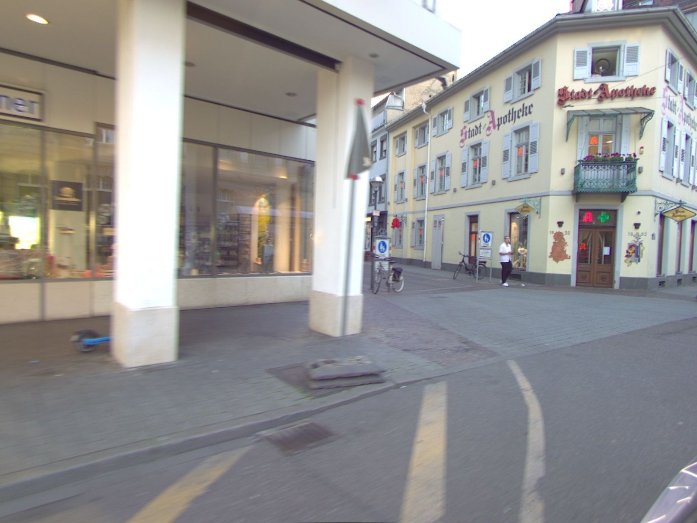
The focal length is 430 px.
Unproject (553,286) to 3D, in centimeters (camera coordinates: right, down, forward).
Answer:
(784, 92, 1657)

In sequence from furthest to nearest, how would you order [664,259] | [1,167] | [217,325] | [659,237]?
[664,259]
[659,237]
[1,167]
[217,325]

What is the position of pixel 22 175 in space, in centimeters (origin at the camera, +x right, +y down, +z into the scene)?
(-898, -228, 1189)

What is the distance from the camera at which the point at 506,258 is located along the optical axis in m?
16.9

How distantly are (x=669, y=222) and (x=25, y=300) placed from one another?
879 inches

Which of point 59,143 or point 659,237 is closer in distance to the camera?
point 59,143

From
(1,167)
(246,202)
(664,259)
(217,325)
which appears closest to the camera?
(217,325)

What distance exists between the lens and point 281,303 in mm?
9895

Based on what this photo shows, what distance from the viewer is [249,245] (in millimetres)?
15788

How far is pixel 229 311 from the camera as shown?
29.0ft

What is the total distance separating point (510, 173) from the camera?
20043mm

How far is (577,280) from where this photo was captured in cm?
1758

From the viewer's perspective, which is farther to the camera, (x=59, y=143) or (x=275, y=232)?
(x=275, y=232)

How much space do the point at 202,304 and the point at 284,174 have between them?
12.4 ft

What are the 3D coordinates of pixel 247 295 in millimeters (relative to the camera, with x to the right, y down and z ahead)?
(-2235, 723, 9586)

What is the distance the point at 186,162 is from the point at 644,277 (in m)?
17.1

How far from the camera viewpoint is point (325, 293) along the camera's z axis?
6.96 metres

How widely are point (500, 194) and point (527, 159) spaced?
1963mm

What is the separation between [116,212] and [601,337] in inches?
566

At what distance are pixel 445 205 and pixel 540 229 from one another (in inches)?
306

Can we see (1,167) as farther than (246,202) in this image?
No

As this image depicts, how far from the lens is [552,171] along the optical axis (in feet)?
58.1

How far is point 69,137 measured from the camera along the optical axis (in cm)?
758
